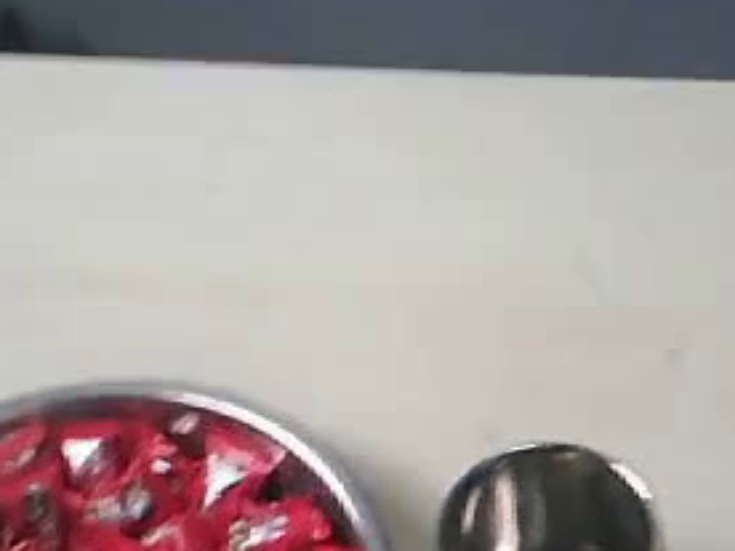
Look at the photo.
**Question:** Depth estimate for the surface at column 347, row 501, please. (Unit: centimeters) A rough figure will do. Leave out the unit.
**Answer:** 45

**Question:** Please give distance of the surface at column 403, row 57 from the surface at column 203, row 110. (Unit: centimeters) A rough figure will do. Leave out the unit.
**Answer:** 39

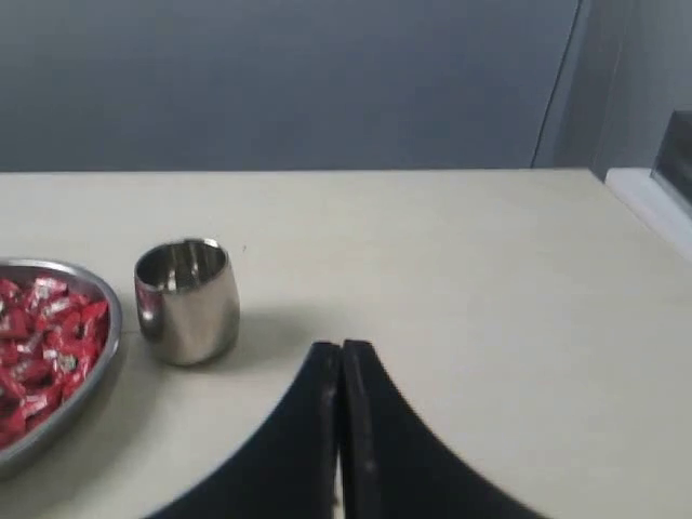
**Question:** Depth estimate for the surface at column 142, row 98, please. (Unit: centimeters) A rough figure will do. Leave out the unit.
**Answer:** 91

**Question:** Please give distance of the surface at column 318, row 191 from the surface at column 441, row 362. (Unit: centimeters) A rough figure will do. Leave out the unit.
**Answer:** 30

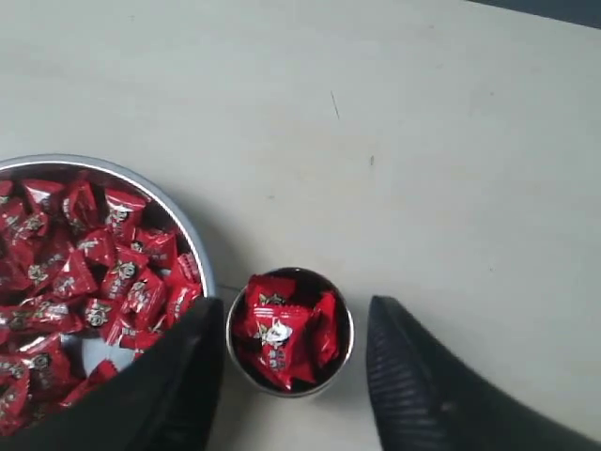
**Question:** Depth estimate for the surface at column 344, row 52, please. (Unit: centimeters) A rough figure will do. Leave out the unit.
**Answer:** 39

**Question:** Please give distance of the surface at column 545, row 23 from the surface at column 36, row 193. (Unit: centimeters) A rough figure will do. Leave out the unit.
**Answer:** 43

